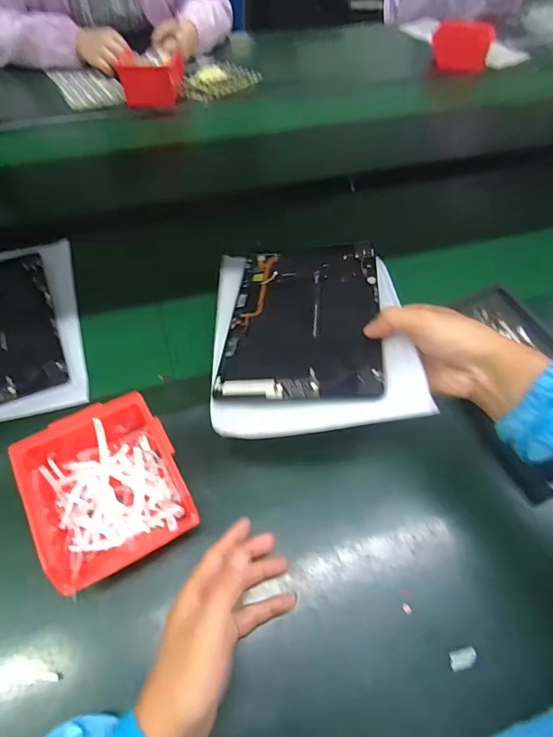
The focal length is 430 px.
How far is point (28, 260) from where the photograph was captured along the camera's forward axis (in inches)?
23.71

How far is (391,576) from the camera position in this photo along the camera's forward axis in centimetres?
40.1

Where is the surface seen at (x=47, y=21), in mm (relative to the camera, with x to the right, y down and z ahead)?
(-479, -725, 905)

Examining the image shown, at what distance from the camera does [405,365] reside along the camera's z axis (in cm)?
38.4

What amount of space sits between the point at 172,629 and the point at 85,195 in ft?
3.00

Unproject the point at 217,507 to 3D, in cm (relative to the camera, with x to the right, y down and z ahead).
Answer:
(-6.0, 14.1, 44.2)

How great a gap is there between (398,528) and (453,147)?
4.782ft

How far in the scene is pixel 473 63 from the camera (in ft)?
3.28

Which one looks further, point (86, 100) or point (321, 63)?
point (321, 63)

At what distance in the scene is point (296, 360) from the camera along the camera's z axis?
0.41 meters

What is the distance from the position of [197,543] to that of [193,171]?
82.3 cm

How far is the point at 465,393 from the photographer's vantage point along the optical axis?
388mm

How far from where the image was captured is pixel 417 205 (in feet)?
5.38

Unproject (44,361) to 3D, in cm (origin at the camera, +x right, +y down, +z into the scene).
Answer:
(-27.4, -0.8, 51.0)

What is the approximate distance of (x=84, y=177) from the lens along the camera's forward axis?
0.93m

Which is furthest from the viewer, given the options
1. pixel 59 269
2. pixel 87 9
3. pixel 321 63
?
pixel 321 63

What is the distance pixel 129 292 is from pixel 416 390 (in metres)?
0.40

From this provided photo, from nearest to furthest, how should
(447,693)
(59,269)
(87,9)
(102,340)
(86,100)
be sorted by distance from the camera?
(447,693)
(102,340)
(59,269)
(86,100)
(87,9)

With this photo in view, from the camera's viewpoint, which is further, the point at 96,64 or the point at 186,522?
the point at 96,64

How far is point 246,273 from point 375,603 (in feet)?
1.21

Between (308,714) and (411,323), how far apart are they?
333 millimetres

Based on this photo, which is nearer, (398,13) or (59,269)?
(59,269)

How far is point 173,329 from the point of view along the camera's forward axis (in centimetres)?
54.9
